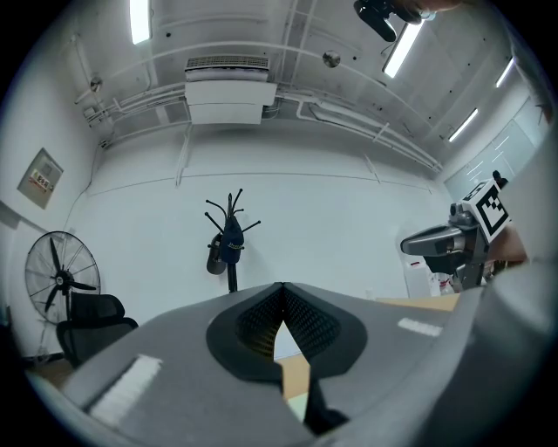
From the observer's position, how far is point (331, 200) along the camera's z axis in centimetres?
130.7

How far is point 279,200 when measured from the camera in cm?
117.7

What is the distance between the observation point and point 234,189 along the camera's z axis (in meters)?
1.14

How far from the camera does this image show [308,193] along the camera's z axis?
4.199 feet

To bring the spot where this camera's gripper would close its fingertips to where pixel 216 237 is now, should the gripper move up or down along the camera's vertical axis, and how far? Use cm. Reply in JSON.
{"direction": "down", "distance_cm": 6.1}

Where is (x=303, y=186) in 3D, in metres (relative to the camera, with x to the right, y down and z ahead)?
(0.230, -0.355, 1.308)

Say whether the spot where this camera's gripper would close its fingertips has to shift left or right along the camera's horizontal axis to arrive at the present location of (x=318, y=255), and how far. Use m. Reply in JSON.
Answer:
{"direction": "right", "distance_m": 0.296}

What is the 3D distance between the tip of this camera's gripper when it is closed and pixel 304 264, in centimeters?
93.1

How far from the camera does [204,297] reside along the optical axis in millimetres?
743

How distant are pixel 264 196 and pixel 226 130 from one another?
123.2 cm

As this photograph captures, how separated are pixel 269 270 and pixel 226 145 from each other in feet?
4.77

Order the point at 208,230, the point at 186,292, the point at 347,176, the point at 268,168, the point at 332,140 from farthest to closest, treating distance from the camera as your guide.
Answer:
the point at 332,140
the point at 347,176
the point at 268,168
the point at 208,230
the point at 186,292

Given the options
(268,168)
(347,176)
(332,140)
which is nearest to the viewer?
(268,168)

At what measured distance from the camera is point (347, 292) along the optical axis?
943mm

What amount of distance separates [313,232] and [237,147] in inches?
50.48

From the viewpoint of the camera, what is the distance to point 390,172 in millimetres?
1932

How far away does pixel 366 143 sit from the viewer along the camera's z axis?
218.3cm

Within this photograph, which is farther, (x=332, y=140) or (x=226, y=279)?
(x=332, y=140)

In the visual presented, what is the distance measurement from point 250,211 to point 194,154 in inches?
39.34

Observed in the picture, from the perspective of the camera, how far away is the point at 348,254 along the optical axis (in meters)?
1.09

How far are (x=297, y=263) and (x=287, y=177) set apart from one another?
2.771 ft

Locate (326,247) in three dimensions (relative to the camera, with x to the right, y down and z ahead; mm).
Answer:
(384, 224, 1074)

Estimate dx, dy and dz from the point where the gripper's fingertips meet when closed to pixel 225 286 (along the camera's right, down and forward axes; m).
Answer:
(-0.389, 0.395, 0.695)

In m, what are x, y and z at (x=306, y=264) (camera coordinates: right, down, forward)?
(0.194, 0.340, 0.981)

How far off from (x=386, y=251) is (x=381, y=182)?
111.2cm

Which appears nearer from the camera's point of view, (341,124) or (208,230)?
(208,230)

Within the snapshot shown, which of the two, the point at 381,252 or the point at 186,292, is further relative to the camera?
the point at 381,252
